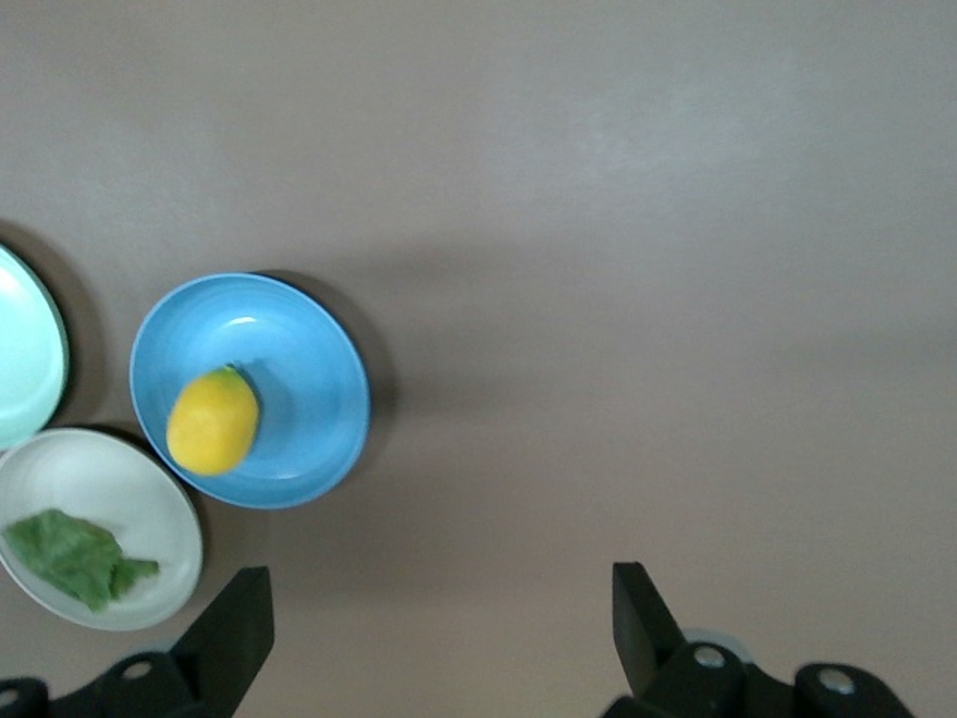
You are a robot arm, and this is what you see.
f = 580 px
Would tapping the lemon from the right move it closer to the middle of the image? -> No.
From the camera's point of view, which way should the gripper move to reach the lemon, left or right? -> Left.
